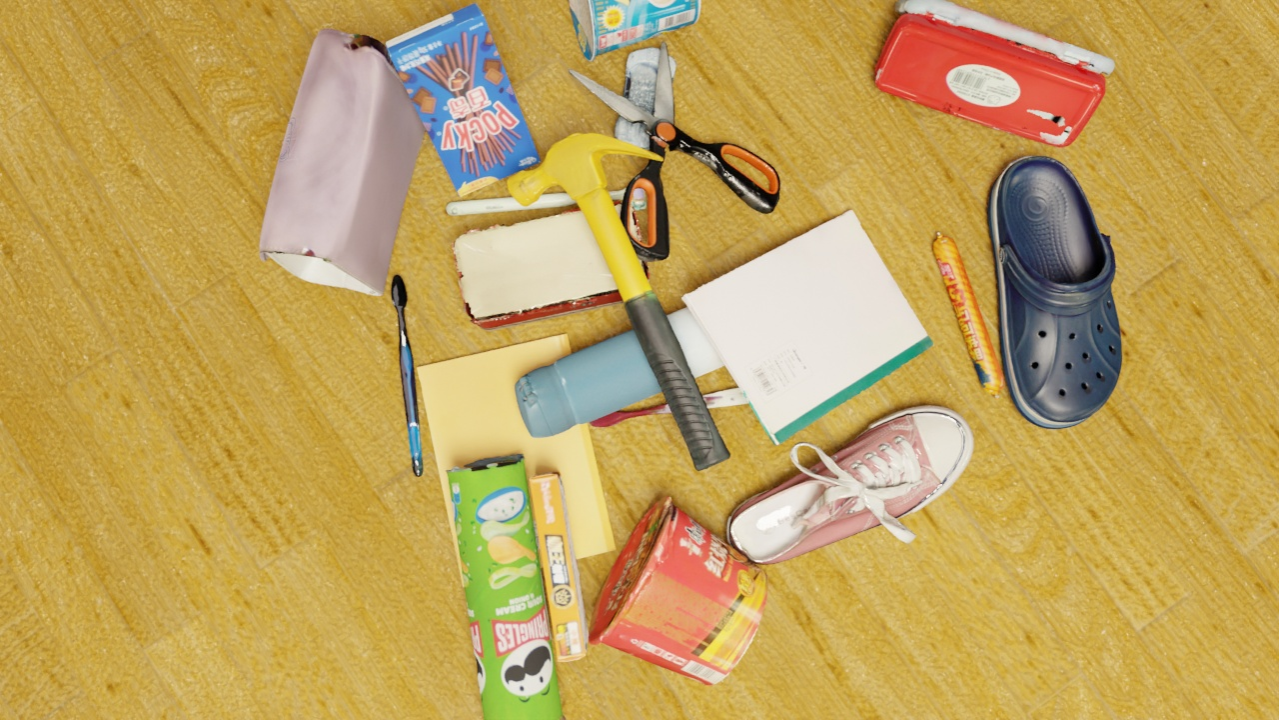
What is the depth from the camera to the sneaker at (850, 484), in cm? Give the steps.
Edges: (726, 536), (972, 453)
Real size across the line of sight: about 22.8 cm
Size in pixels = sqrt((972 - 726)^2 + (536 - 453)^2) = 260 px
Focal length: about 920 px
Distance = focal length * real size / size in pixels = 920 * 22.8 / 260 = 80.7 cm
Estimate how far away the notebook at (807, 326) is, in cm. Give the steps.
Edges: (728, 371), (888, 269)
Real size across the line of sight: about 16.8 cm
Size in pixels = sqrt((888 - 728)^2 + (371 - 269)^2) = 190 px
Distance = focal length * real size / size in pixels = 920 * 16.8 / 190 = 81.3 cm
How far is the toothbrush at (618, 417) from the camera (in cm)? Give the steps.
Edges: (590, 423), (745, 395)
Real size across the line of sight: about 14.6 cm
Size in pixels = sqrt((745 - 590)^2 + (423 - 395)^2) = 158 px
Distance = focal length * real size / size in pixels = 920 * 14.6 / 158 = 85.0 cm
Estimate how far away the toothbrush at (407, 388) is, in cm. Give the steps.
Edges: (397, 274), (420, 476)
Real size across the line of sight: about 18.9 cm
Size in pixels = sqrt((420 - 397)^2 + (476 - 274)^2) = 203 px
Distance = focal length * real size / size in pixels = 920 * 18.9 / 203 = 85.7 cm
